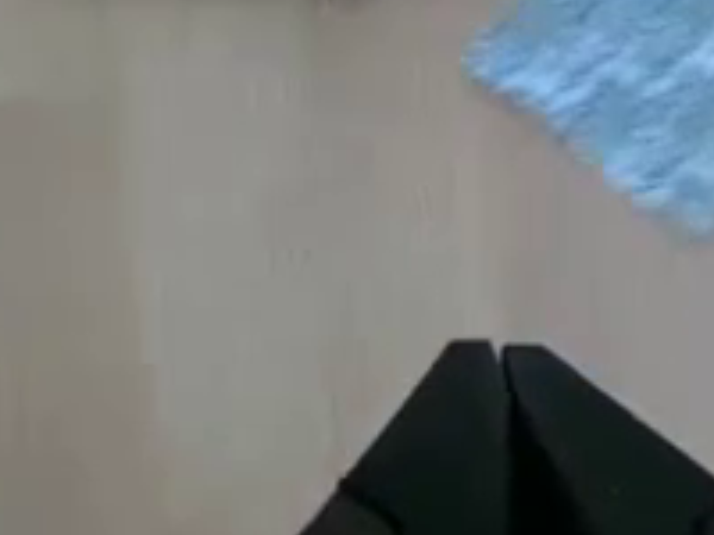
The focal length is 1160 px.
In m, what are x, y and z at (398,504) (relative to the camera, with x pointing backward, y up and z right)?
(-0.073, -0.015, 0.003)

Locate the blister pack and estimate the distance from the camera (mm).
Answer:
(676, 23), 317 mm

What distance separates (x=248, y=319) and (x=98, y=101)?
7.1 cm

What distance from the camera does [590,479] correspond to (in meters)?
0.077

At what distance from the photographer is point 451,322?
30.4 cm

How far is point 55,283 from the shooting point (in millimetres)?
302

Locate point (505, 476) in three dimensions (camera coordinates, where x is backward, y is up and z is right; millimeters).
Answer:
(-78, -14, 10)

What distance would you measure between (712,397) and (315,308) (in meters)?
0.107

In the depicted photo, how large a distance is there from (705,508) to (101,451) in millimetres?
242

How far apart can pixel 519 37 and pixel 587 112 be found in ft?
0.091

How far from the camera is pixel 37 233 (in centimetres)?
30.4

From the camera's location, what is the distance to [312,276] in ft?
1.000

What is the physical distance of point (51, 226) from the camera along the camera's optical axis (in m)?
0.304

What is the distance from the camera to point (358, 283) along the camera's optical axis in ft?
1.001

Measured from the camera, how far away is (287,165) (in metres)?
0.309
